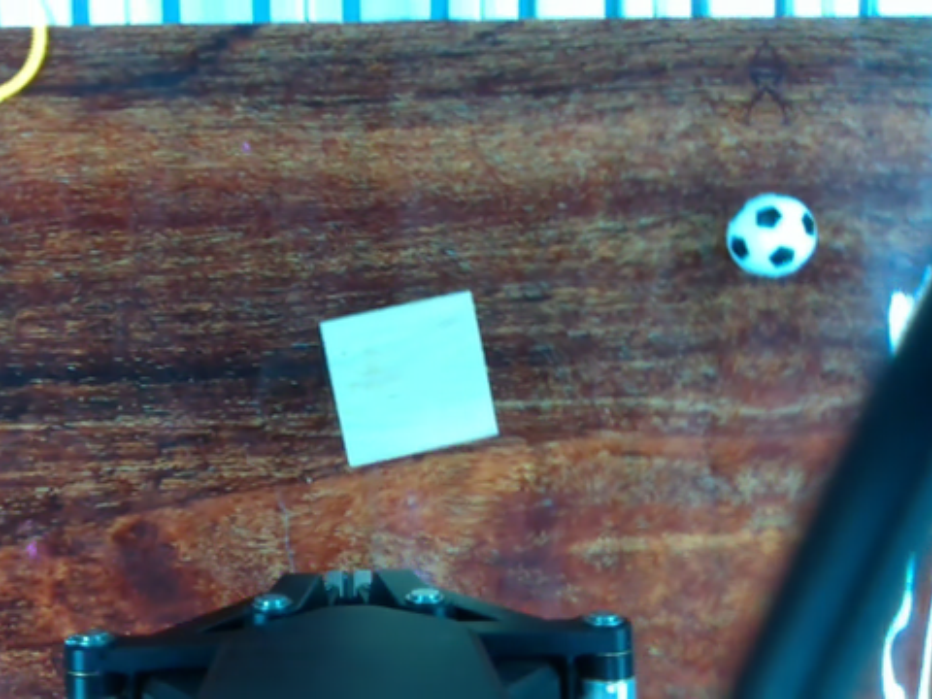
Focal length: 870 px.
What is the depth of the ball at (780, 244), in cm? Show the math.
Physical size ≈ 3.7 cm
Opposite edges: (742, 206), (803, 267)
Size in the image = √((803 - 742)² + (267 - 206)²) = 86 px
Distance from the camera = focal length × physical size / size in the image = 870 × 3.7 / 86 = 37.4 cm
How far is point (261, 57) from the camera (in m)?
0.397
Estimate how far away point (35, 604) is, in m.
0.404
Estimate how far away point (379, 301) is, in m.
0.405
